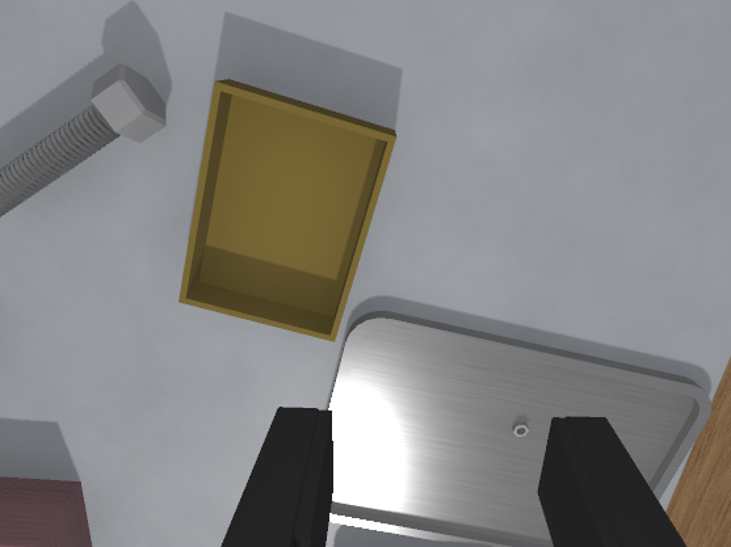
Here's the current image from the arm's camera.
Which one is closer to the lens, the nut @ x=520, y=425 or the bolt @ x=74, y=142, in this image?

the bolt

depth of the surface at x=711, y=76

27.9cm

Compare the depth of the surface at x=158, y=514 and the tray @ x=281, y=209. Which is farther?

the surface at x=158, y=514

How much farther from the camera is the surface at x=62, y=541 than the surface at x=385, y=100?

9.1cm

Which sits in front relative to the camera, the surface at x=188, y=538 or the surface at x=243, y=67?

the surface at x=243, y=67

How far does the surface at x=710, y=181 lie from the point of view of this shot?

30.0cm

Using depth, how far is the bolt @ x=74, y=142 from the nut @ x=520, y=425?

32.4cm

